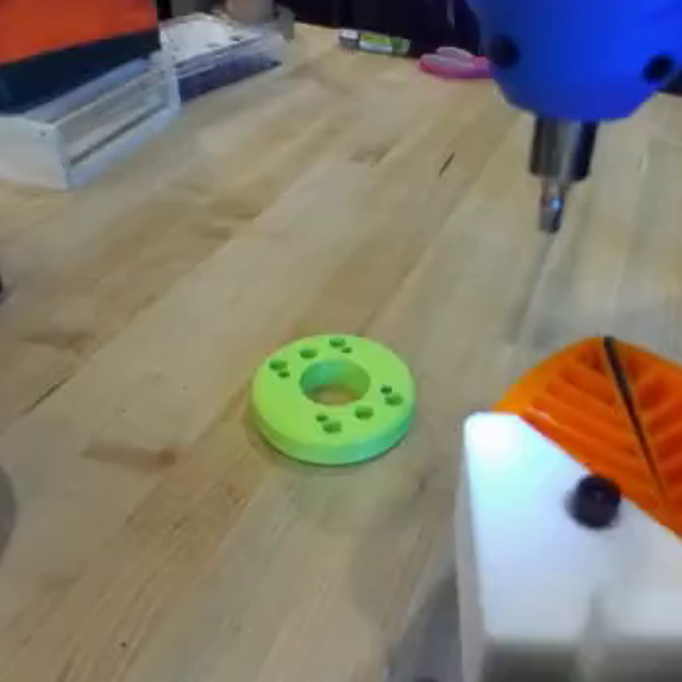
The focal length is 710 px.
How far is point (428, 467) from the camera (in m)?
0.372
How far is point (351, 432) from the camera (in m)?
0.360
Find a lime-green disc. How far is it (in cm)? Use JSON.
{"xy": [332, 385], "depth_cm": 40.3}
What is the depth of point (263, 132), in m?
0.693
